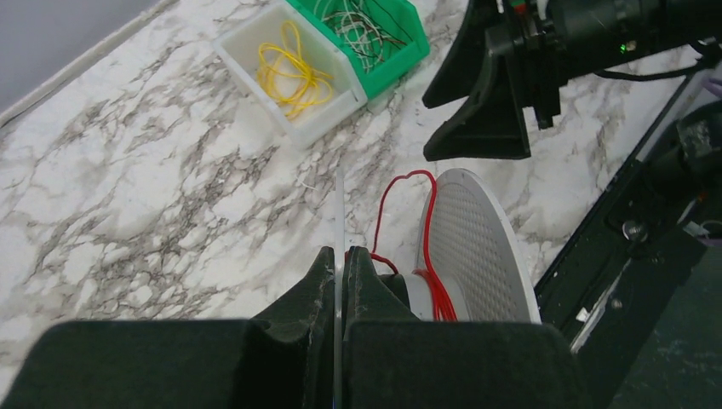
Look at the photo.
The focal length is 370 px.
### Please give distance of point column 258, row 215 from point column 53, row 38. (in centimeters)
41.8 centimeters

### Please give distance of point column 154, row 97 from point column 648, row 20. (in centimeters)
59.0 centimeters

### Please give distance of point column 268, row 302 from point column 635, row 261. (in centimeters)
45.7 centimeters

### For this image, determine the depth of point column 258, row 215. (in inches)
19.1 inches

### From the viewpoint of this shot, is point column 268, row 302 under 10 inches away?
no

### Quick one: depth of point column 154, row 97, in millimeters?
550 millimeters

